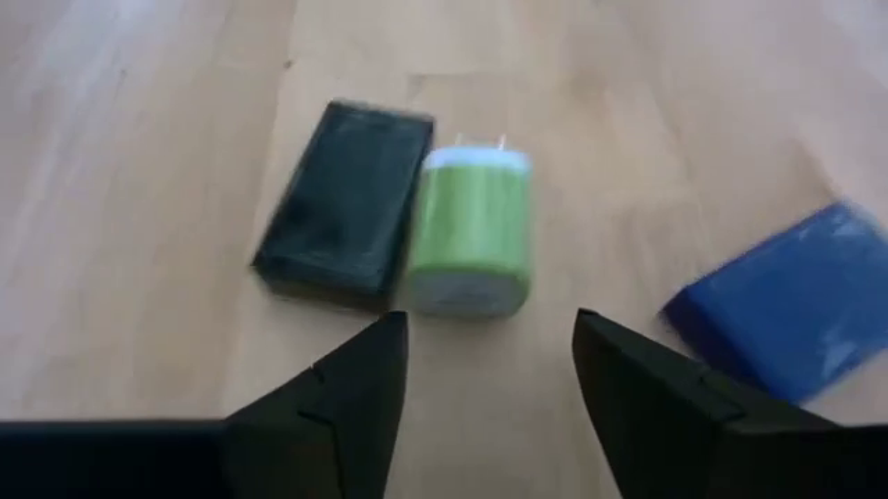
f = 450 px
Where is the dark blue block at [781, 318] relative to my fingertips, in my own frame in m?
Right: 0.069 m / up: 0.004 m / back: 0.002 m
